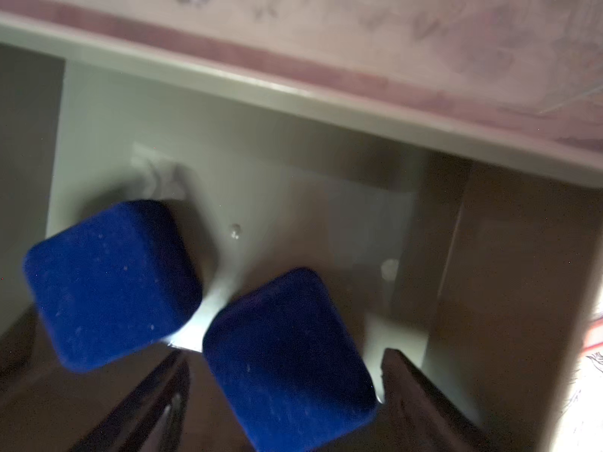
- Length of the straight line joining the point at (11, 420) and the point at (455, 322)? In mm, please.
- 187 millimeters
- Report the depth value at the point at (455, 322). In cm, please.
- 10.6 centimeters
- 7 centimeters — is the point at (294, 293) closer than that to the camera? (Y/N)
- N
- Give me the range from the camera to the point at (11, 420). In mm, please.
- 100 millimeters
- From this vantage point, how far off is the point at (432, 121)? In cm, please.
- 5.0 centimeters
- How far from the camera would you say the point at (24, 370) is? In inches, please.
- 4.6 inches
